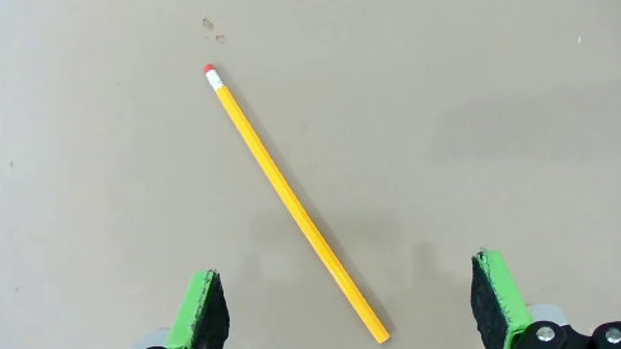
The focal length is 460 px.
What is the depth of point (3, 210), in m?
0.286
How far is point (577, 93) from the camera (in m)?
0.232
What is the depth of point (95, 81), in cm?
28.1
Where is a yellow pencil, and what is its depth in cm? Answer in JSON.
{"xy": [296, 203], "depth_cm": 24.6}
